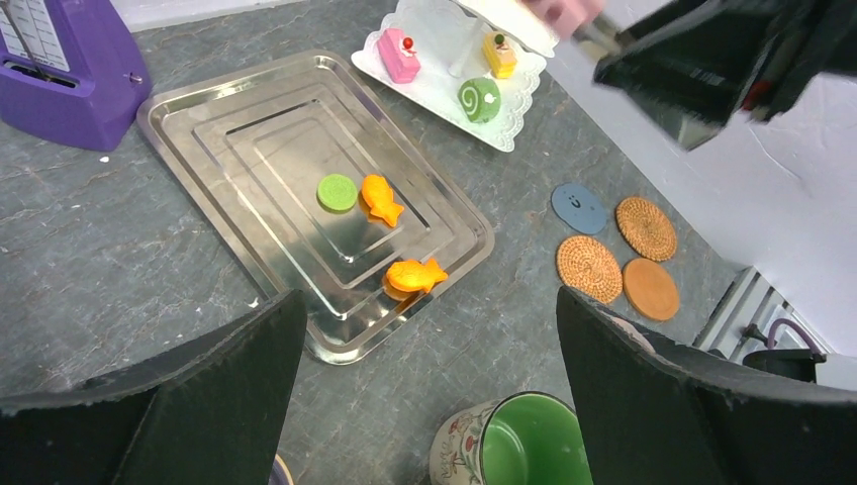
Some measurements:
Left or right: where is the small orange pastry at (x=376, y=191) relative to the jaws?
Left.
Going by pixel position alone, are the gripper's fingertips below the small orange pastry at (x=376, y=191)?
Yes.
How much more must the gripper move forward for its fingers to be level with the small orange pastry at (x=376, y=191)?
27.4cm.
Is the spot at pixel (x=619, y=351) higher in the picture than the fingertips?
No.
